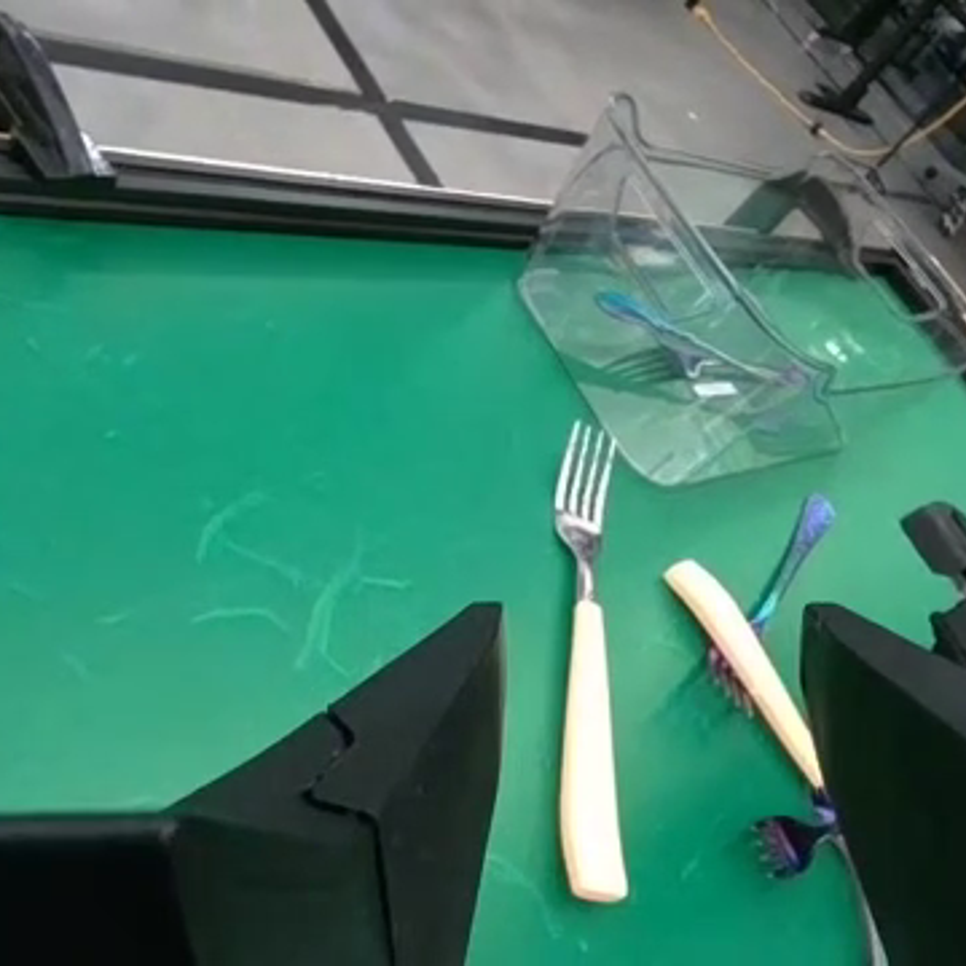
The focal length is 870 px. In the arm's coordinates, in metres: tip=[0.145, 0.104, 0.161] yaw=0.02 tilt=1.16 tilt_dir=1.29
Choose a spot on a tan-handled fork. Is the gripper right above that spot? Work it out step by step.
Tan-handled fork: pixel (586, 465)
Where the gripper would land: (244, 942)
Gap right in the picture: about 0.102 m
Gap up in the picture: about 0.214 m
Picture right, in the arm's axes = (cos(yaw), sin(yaw)) = (cos(0.02), sin(0.02)) = (1.000, 0.020)
Picture up, in the arm's axes = (-sin(yaw), cos(yaw)) = (-0.020, 1.000)
Move = gap right * picture right + gap up * picture up = 0.102 * (1.000, 0.020) + 0.214 * (-0.020, 1.000) = (0.098, 0.216) m
Target = tip + move = (0.145, 0.104) + (0.098, 0.216) = (0.243, 0.320) m
Length of the move = sqrt(0.098^2 + 0.216^2) = 0.237 m
Lined up (within 0.02 m)? 0.237 >= 0.02, so no
